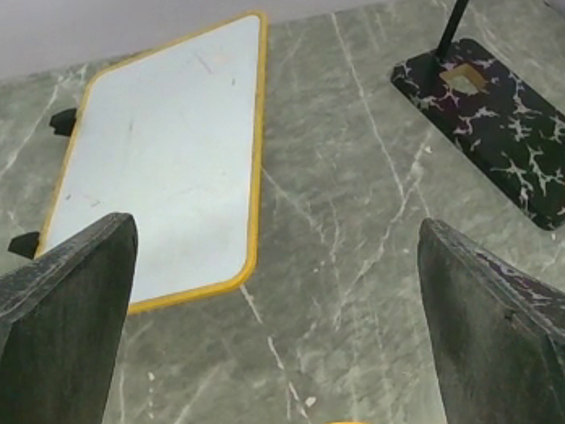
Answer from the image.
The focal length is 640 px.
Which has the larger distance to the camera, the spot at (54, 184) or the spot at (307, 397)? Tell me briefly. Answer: Looks like the spot at (54, 184).
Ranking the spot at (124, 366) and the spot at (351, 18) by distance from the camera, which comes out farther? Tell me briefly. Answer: Looks like the spot at (351, 18).
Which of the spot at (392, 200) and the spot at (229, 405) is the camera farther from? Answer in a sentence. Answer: The spot at (392, 200) sits farther back.
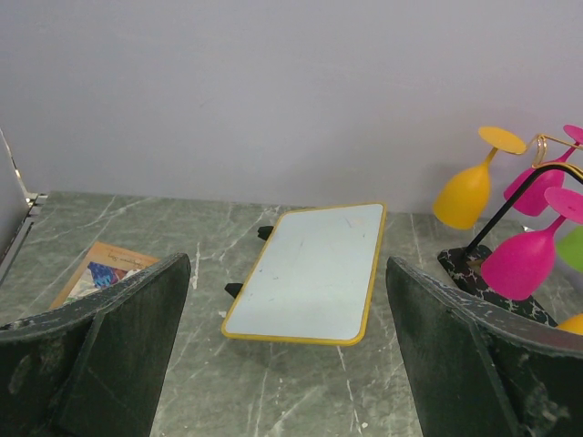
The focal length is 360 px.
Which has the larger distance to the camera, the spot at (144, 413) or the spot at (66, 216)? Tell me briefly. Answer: Looks like the spot at (66, 216).
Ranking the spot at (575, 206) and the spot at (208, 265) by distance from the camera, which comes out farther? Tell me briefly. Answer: Looks like the spot at (208, 265).
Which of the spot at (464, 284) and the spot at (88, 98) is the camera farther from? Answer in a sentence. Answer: The spot at (464, 284) sits farther back.
